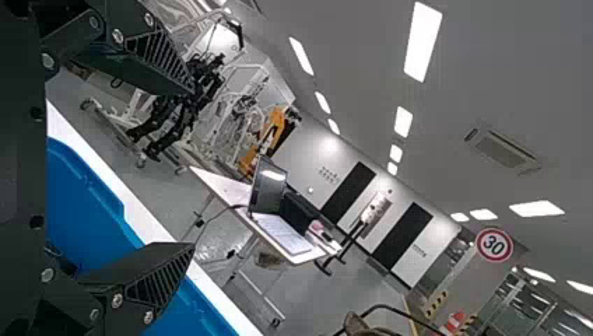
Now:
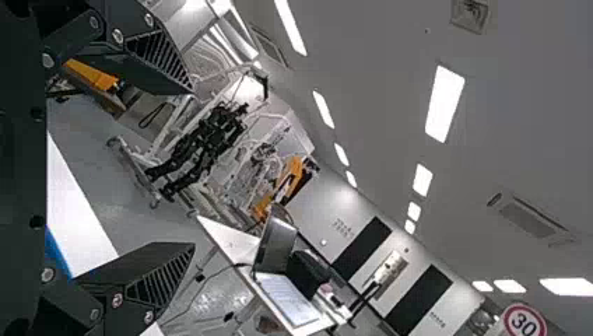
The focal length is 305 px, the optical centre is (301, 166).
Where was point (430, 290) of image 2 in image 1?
[412, 225]
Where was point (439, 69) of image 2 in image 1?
[417, 5]
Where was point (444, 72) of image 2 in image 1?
[421, 7]
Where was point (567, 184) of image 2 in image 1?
[536, 114]
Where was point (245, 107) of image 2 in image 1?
[221, 58]
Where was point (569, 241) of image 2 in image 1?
[536, 168]
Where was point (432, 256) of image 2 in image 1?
[414, 195]
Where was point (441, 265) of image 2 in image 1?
[422, 202]
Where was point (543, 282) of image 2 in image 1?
[512, 207]
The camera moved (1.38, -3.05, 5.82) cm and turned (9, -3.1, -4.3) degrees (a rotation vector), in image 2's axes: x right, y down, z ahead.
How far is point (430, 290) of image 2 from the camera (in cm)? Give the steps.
Match in image 1: (412, 225)
Lens distortion: small
Corrected for the turn = (412, 225) rotated by (-9, 3.1, 4.3) degrees = (430, 288)
Disparity in y = 288 - 290 = -2 px, too small to triangulate
Depth ~ 781.3 cm
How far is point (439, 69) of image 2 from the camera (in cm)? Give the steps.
Match in image 1: (417, 5)
Lens distortion: small
Corrected for the turn = (417, 5) rotated by (-9, 3.1, 4.3) degrees = (438, 68)
Disparity in x = 438 - 439 = -1 px, too small to triangulate
Depth ~ 265.1 cm
